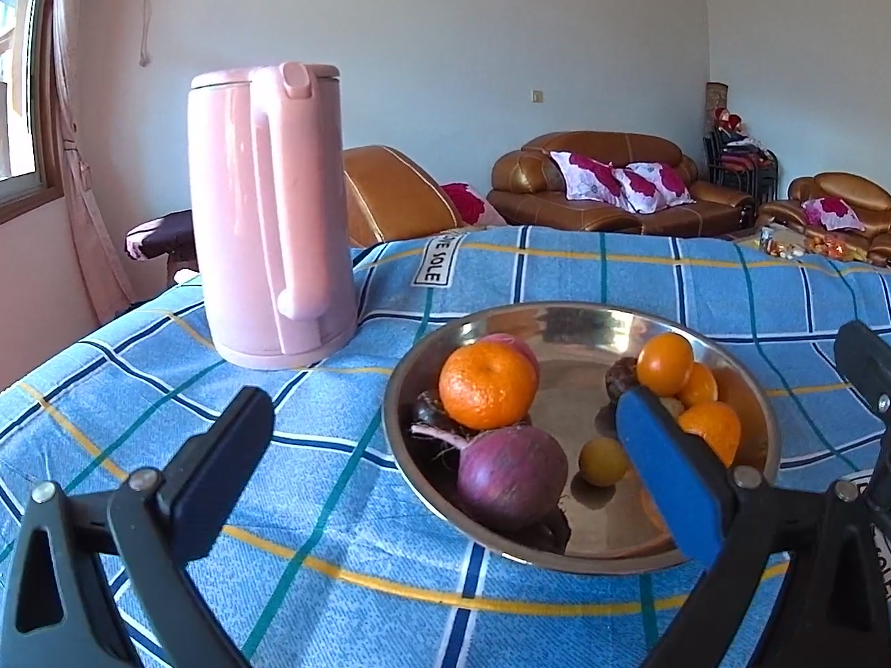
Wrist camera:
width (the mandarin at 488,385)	4.8 cm
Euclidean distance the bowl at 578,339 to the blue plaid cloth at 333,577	24.8 cm
